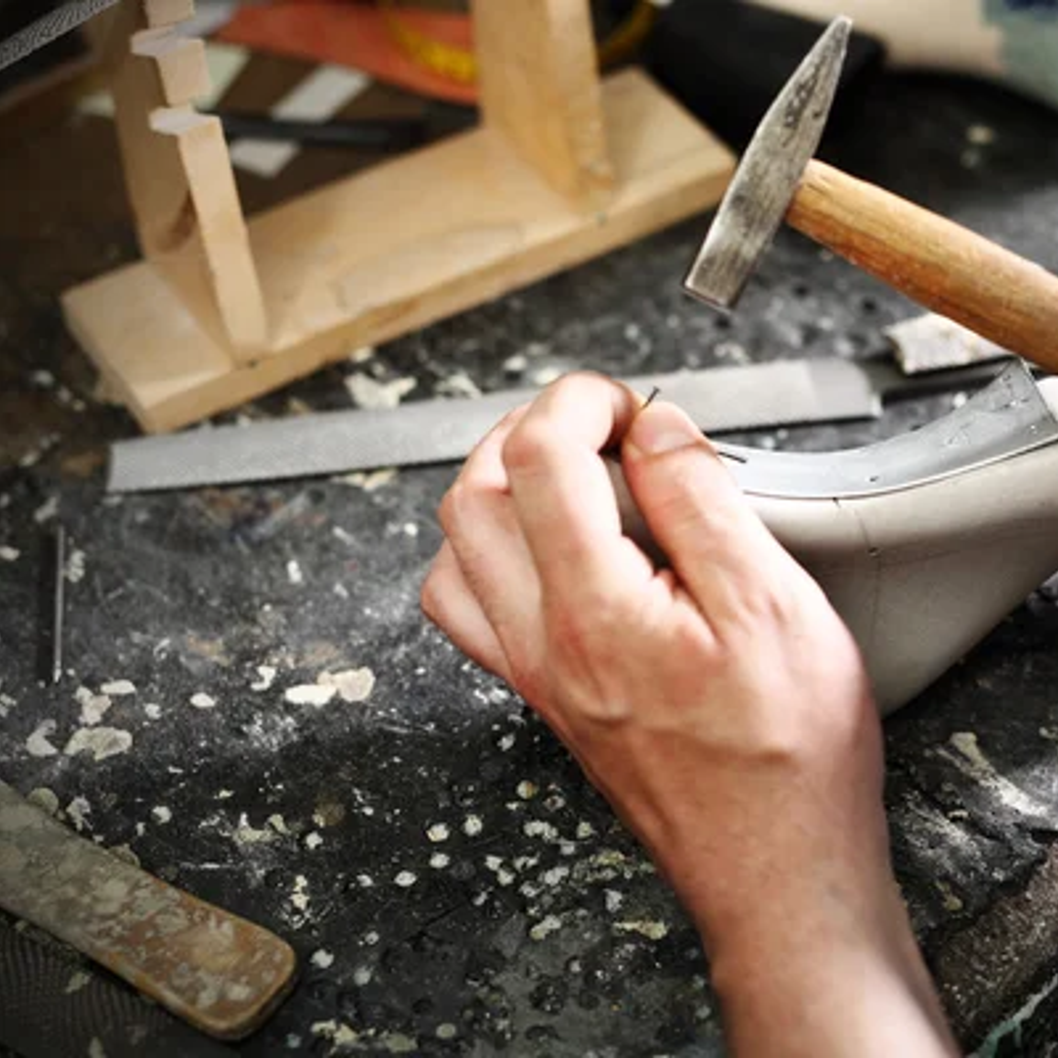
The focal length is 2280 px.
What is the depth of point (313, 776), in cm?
81.4
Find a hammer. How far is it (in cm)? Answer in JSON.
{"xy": [897, 242], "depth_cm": 75.9}
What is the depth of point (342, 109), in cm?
109.3
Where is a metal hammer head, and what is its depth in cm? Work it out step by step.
Location: (768, 173)
Edges: (707, 302), (847, 19)
Apparent size = √((847 - 707)² + (302 - 19)²) = 316 px
True size ≈ 10.4 cm
Distance = focal length × true size / apparent size = 2280 × 10.4 / 316 = 75.0 cm
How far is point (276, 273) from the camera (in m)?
0.981
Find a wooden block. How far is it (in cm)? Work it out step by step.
Location: (398, 257)
Edges: (96, 363), (715, 141)
Apparent size = √((715 - 96)² + (363 - 141)²) = 658 px
True size ≈ 28.8 cm
Distance = focal length × true size / apparent size = 2280 × 28.8 / 658 = 99.8 cm
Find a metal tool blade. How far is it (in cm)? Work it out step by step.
Location: (482, 413)
Edges: (109, 469), (990, 366)
Apparent size = √((990 - 109)² + (469 - 366)²) = 887 px
True size ≈ 36.1 cm
Distance = focal length × true size / apparent size = 2280 × 36.1 / 887 = 92.8 cm
